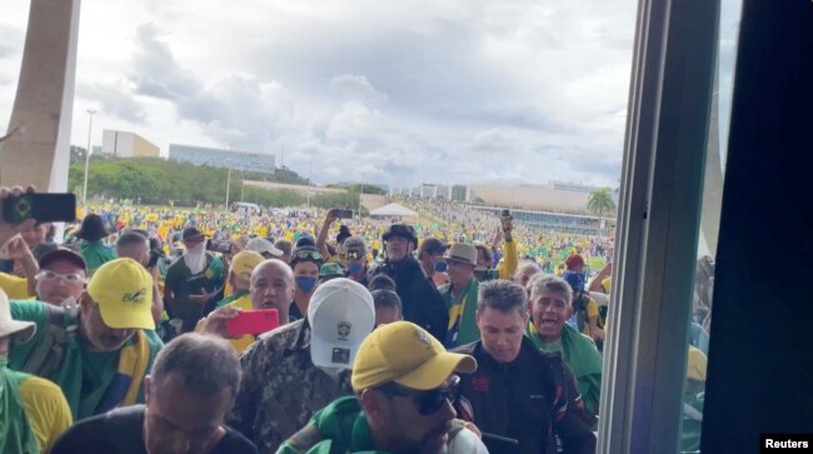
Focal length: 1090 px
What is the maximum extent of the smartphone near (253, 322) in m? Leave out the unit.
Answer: 0.14
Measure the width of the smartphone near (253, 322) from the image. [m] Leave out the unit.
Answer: 0.07
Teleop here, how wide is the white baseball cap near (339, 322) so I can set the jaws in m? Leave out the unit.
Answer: 0.16
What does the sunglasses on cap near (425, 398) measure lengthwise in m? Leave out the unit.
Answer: 0.16
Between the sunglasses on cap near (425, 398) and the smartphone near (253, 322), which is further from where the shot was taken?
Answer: smartphone
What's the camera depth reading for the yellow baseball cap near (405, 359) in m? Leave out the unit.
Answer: 2.22
